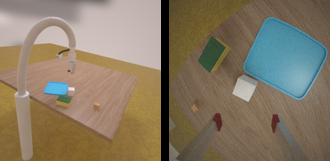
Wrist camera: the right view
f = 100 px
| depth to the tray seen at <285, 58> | 24 cm |
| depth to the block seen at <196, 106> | 32 cm |
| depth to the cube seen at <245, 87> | 24 cm |
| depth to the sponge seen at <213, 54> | 25 cm |
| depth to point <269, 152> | 34 cm |
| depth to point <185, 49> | 108 cm |
